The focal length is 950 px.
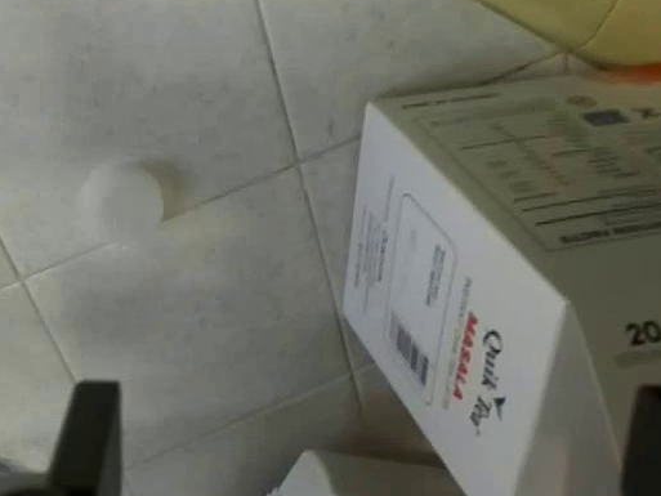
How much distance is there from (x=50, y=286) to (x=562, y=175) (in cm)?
18.0

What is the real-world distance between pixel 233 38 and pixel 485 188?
97mm

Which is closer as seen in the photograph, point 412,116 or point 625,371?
point 625,371

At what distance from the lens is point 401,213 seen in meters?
0.328

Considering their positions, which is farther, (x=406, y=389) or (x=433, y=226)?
(x=406, y=389)

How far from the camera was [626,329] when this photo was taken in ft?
0.820

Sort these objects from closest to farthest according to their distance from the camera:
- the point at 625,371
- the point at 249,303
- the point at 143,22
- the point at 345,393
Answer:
the point at 625,371 < the point at 143,22 < the point at 249,303 < the point at 345,393

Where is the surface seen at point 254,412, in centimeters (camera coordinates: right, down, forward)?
(-3.4, 7.3, 41.3)

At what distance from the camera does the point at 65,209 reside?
326 mm

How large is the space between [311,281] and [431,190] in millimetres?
92

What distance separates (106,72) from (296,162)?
0.265 ft

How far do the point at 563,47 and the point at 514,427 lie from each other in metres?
0.159

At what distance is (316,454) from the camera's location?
0.399m

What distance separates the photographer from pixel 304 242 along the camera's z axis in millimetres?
374

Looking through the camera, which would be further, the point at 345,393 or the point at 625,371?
the point at 345,393

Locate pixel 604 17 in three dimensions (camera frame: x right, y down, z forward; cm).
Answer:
(9.7, -8.3, 36.8)

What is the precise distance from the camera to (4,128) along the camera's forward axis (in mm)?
302

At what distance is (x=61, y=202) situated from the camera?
1.063 feet

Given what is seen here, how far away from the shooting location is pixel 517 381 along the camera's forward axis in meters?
0.273

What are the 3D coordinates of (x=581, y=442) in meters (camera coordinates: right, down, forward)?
(0.068, 0.054, 0.271)

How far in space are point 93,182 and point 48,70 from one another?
4.4 centimetres

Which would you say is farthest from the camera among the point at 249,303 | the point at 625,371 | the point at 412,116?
the point at 249,303

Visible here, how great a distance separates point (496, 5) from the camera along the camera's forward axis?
350 mm
